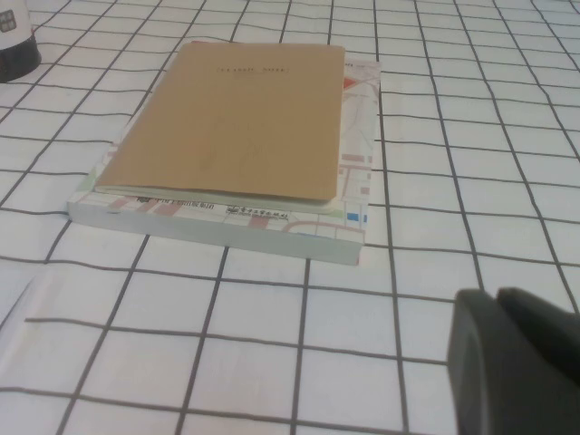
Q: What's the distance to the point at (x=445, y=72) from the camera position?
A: 51.4 centimeters
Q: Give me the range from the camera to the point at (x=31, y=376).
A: 25.2 centimeters
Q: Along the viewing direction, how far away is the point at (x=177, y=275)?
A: 30.4 centimeters
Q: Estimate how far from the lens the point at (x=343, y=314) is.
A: 28.6 centimeters
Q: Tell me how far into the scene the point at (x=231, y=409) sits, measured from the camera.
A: 24.3 centimeters
